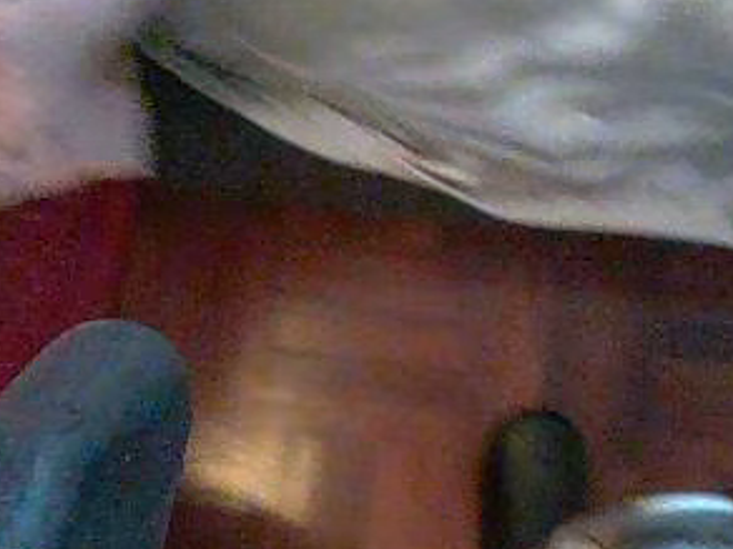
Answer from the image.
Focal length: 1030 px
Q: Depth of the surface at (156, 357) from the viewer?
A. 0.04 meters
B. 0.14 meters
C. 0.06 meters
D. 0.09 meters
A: D.
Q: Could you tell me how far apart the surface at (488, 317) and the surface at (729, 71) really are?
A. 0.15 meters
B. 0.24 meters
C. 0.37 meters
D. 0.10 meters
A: C.
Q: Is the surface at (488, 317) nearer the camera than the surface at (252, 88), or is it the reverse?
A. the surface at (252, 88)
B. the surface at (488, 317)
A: A.
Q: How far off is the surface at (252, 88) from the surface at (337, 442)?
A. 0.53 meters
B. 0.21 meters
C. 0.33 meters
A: C.
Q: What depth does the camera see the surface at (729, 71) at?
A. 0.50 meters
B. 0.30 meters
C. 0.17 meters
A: B.
